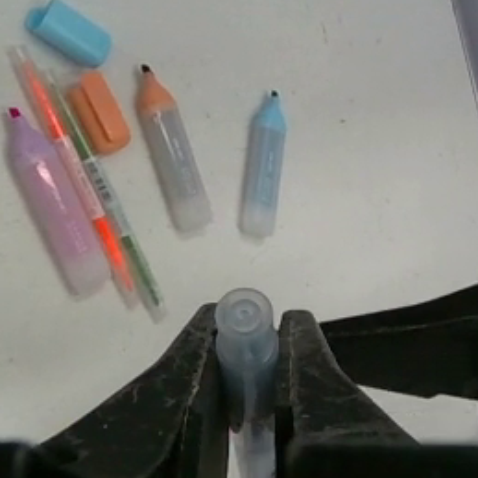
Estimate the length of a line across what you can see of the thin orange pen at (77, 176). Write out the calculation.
Real size ≈ 15.4 cm
Edge pixels: (15, 47), (137, 300)
Apparent size = √((137 − 15)² + (300 − 47)²) = 281 px
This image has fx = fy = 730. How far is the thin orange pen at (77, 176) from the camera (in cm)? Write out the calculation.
Depth = focal length × real size / apparent size = 730 × 15.4 / 281 = 40.0 cm
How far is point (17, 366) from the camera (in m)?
0.370
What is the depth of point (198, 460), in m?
0.096
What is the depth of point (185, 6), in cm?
47.3
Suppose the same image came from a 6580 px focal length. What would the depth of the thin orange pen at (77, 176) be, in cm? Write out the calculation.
Depth = focal length × real size / apparent size = 6580 × 15.4 / 281 = 360.6 cm
